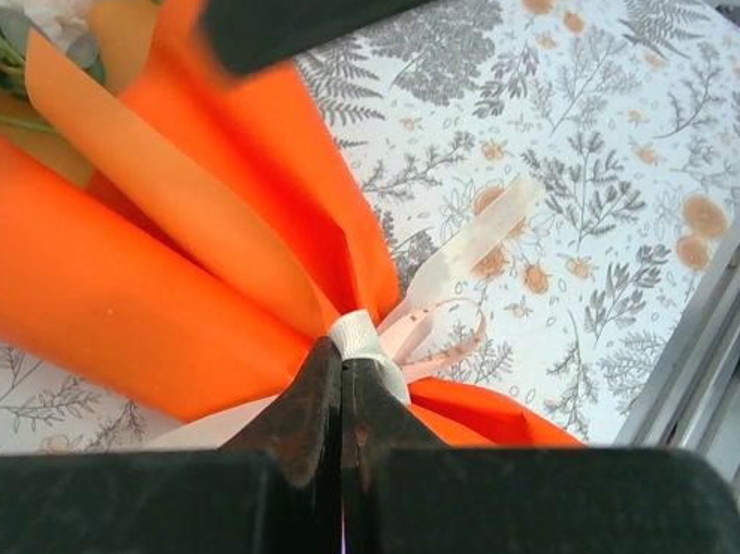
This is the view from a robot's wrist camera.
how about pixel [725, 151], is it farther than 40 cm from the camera Yes.
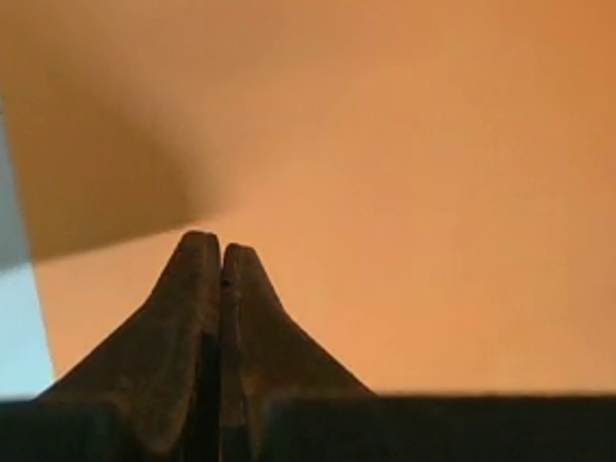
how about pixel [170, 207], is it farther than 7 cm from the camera Yes.
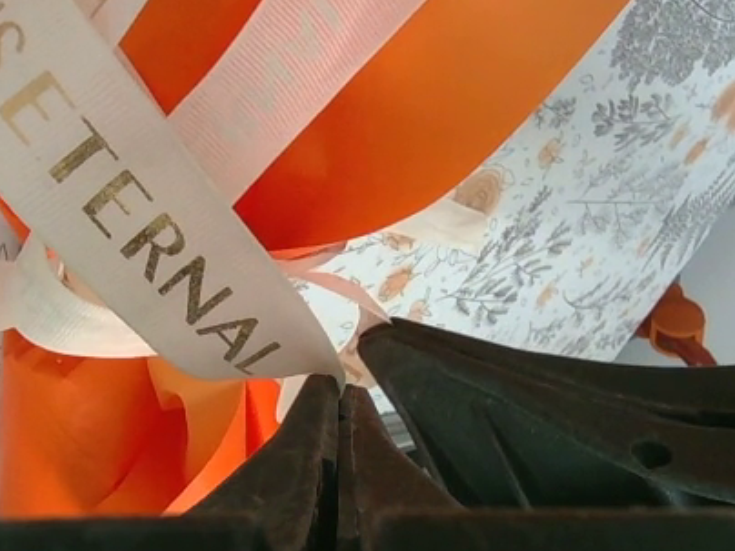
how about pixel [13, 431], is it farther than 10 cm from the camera Yes.
